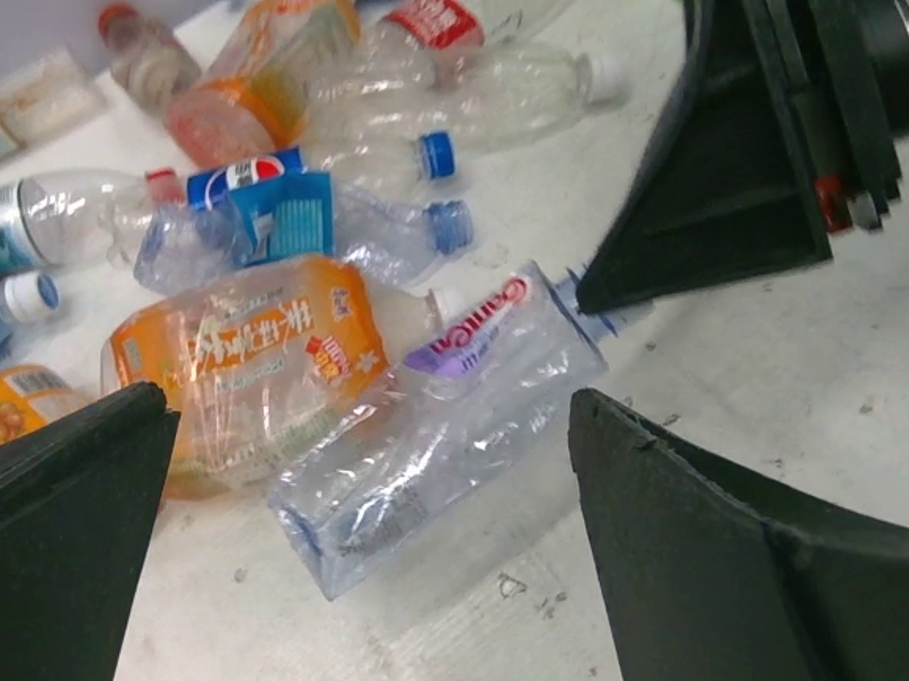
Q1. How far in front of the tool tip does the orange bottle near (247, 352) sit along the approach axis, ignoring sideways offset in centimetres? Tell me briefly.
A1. The orange bottle near (247, 352): 12.8 cm.

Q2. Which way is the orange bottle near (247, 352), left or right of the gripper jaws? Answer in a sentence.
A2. Pretty sure it's left.

